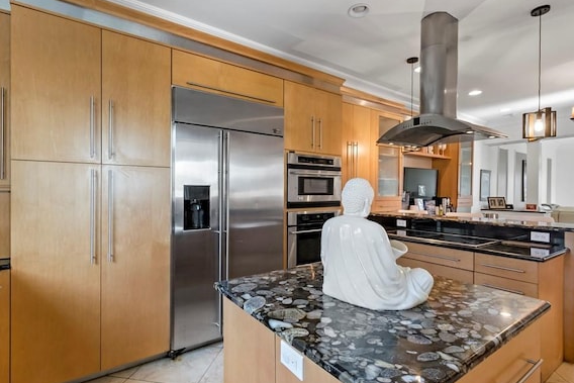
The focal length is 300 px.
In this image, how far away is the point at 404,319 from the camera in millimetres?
1070

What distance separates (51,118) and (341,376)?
84.2 inches

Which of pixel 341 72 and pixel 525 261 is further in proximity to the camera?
pixel 341 72

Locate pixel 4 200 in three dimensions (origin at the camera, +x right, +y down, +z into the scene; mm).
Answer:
(-1795, 58, 1851)

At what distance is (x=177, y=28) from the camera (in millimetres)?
2290

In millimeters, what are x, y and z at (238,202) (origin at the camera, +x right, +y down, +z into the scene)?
(-419, 97, 2612)

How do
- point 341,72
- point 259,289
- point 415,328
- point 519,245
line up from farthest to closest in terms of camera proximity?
point 341,72, point 519,245, point 259,289, point 415,328

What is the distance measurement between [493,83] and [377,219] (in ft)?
8.00

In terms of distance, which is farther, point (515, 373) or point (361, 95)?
point (361, 95)

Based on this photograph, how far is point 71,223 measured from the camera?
6.24 feet

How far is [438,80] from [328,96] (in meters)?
1.20

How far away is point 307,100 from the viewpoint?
315cm

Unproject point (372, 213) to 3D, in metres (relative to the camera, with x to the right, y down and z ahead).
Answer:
(1.03, 0.27, 3.72)

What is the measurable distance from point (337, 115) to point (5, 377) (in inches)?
135

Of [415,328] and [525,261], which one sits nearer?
[415,328]

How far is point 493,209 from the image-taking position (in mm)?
6004

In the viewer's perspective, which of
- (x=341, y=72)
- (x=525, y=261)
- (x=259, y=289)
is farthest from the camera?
(x=341, y=72)

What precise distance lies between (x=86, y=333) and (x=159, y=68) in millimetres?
1923

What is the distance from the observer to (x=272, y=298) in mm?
1247

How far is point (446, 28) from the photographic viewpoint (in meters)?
2.37

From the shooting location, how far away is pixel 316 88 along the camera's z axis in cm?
323

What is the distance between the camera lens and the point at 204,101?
2413 millimetres

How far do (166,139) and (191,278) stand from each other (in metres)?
1.10
